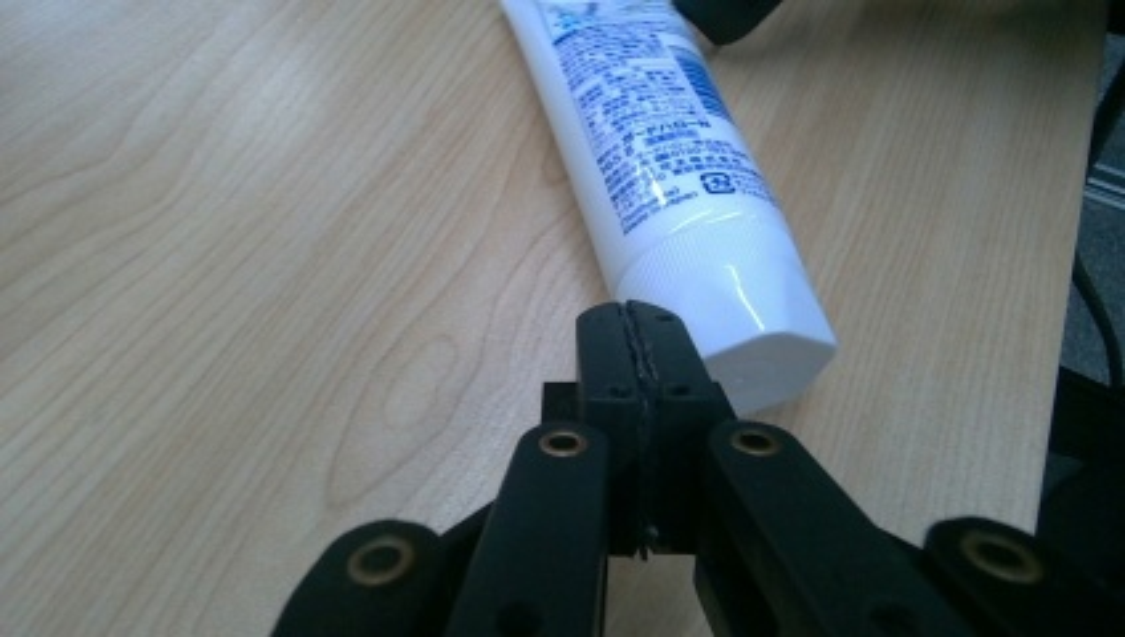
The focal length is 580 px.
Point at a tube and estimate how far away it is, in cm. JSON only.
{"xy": [685, 221], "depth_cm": 12.4}
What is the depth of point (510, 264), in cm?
15.0
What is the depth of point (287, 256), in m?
0.15
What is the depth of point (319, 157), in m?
0.17
